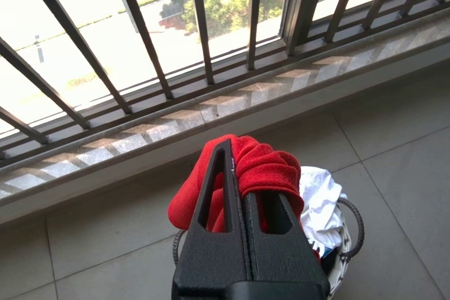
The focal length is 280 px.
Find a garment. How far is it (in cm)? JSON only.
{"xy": [320, 188], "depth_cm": 68.5}
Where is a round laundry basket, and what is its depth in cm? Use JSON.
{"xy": [347, 251], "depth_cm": 65.3}
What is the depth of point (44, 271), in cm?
104.4
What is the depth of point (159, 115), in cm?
88.8
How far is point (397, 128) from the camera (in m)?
1.11
